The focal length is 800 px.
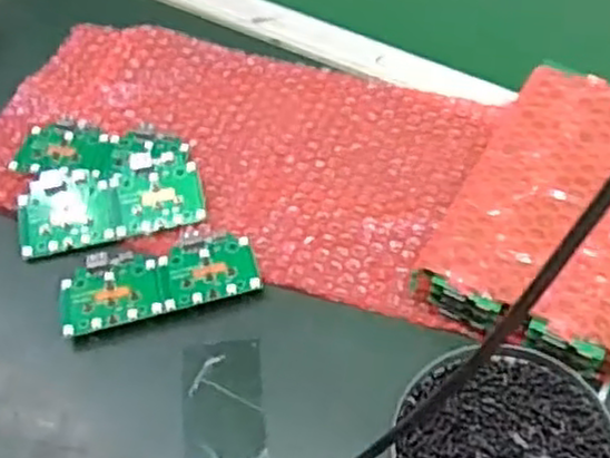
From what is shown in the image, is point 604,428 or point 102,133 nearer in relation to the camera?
point 604,428

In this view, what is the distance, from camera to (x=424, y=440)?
406 millimetres

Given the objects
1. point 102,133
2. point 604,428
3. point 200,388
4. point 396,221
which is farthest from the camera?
point 102,133

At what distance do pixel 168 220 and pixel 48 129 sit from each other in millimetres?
125

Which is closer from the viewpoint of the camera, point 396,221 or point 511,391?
point 511,391

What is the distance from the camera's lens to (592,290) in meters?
0.431

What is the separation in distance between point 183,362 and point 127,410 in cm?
3.9

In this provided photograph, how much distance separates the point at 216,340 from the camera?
0.472 metres

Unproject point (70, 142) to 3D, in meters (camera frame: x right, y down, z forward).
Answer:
(-0.164, -0.061, 0.570)

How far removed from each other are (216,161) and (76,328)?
0.151 m

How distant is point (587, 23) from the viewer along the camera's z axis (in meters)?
0.703

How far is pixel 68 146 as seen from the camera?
56.7cm

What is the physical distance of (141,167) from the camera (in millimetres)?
539

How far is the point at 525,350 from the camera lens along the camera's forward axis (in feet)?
1.451

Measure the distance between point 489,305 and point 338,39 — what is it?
29.6cm

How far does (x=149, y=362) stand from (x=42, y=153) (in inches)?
7.21

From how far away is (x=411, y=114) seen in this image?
0.577 metres

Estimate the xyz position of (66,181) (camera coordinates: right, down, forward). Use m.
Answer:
(-0.158, -0.032, 0.539)

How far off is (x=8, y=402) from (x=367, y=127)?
0.291 meters

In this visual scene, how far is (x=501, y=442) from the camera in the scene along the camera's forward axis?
16.07 inches

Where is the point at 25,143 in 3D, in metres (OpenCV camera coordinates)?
(-0.195, -0.060, 0.570)

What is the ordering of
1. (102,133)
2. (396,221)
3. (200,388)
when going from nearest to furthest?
1. (200,388)
2. (396,221)
3. (102,133)

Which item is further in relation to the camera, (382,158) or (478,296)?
(382,158)
